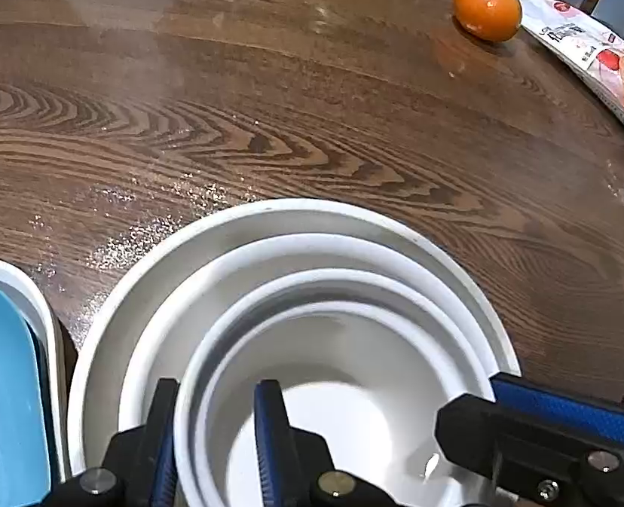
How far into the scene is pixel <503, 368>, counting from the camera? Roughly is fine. 0.14 m
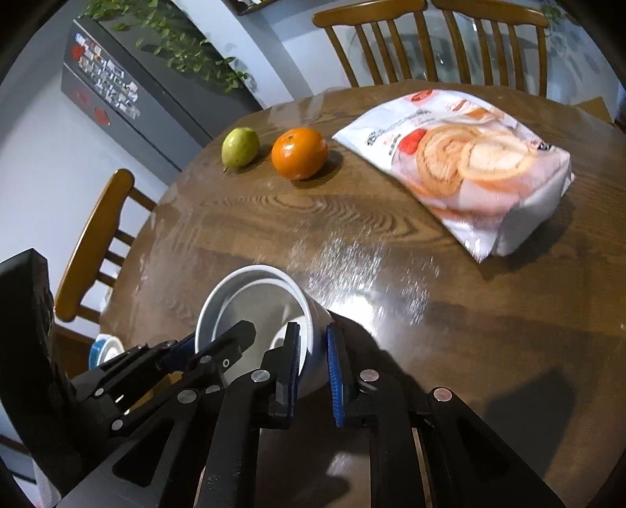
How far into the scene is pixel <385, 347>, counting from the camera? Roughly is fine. 0.15 m
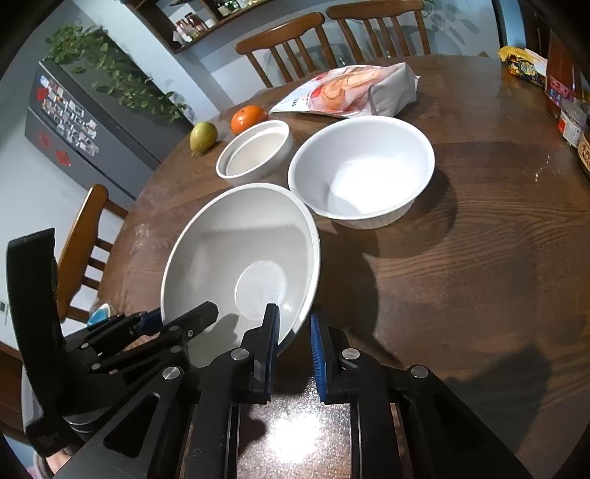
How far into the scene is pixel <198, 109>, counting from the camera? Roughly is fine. 1.12 m
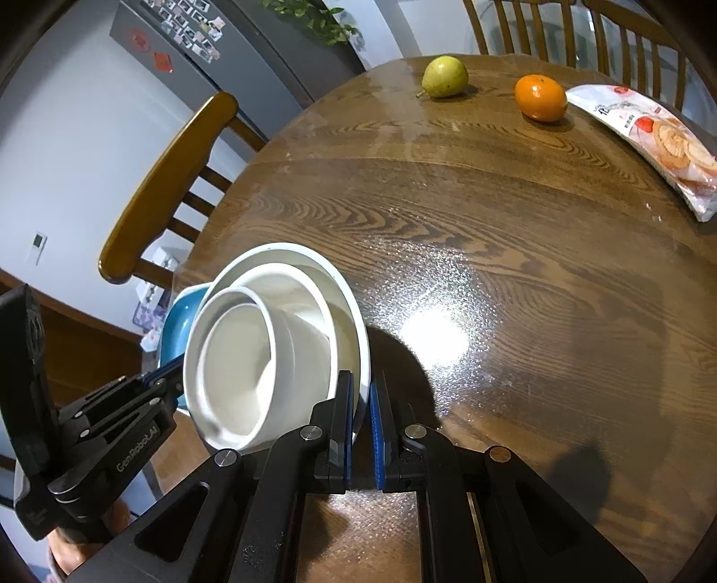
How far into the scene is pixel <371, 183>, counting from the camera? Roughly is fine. 0.27 m
